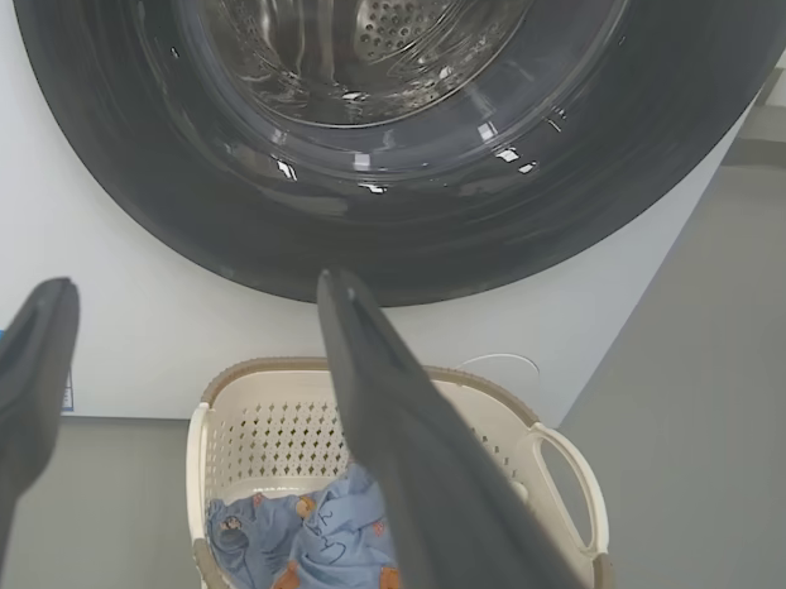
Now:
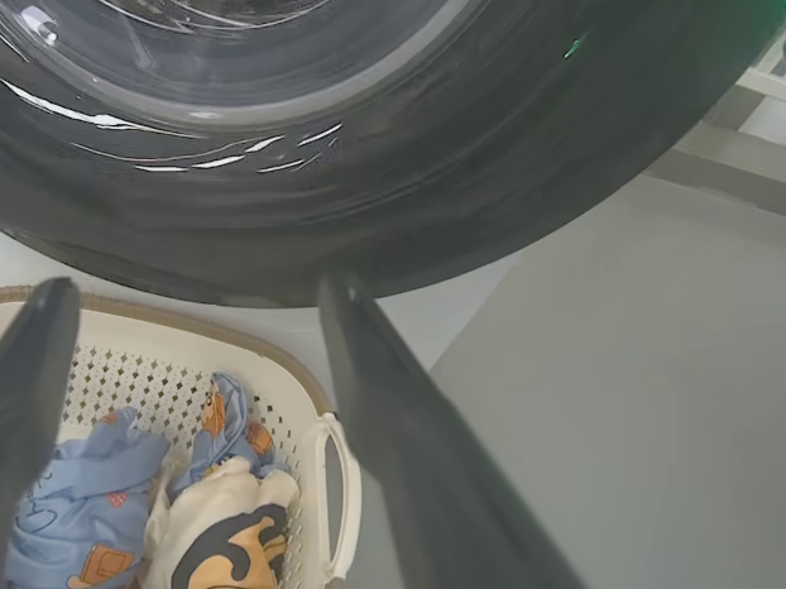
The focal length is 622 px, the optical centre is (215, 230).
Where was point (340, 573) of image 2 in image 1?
[603, 549]
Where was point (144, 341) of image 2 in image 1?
hidden
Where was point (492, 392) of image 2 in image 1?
[630, 387]
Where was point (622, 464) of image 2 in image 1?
[764, 431]
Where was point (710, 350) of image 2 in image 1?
out of view
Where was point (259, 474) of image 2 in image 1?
hidden
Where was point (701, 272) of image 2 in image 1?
[774, 243]
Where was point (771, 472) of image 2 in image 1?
out of view
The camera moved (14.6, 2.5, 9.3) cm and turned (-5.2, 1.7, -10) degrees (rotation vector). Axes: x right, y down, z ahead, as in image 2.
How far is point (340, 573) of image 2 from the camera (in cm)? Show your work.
Match in image 1: (603, 549)
Lens distortion: too large to triangulate
Estimated depth ≈ 36.3 cm
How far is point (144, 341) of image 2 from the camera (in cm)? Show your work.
Match in image 1: hidden, so can't triangulate
Estimated depth ≈ 49.6 cm
